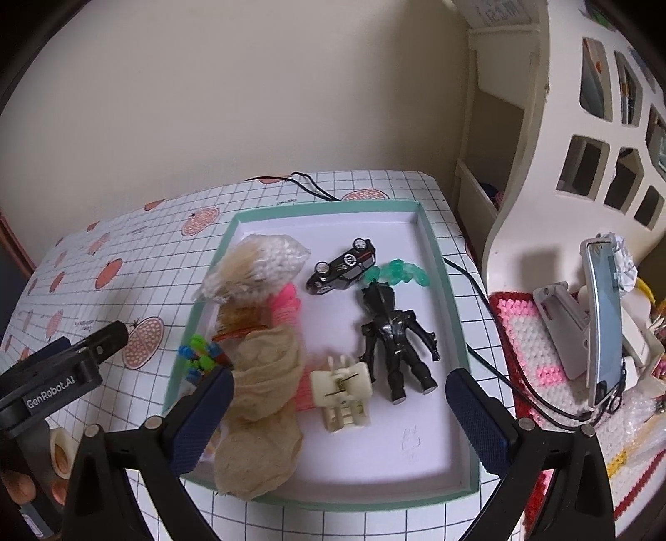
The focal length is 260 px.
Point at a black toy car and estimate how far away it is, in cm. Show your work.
Pixel: (345, 269)
Edges: (307, 290), (374, 249)
Apparent span = sqrt((374 - 307)^2 + (290 - 249)^2) = 79 px
Real span ≈ 7.3 cm
Distance = focal length * real span / apparent span = 260 * 7.3 / 79 = 24.0 cm
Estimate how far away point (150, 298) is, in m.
0.265
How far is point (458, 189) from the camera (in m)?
0.453
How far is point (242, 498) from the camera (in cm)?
10.1
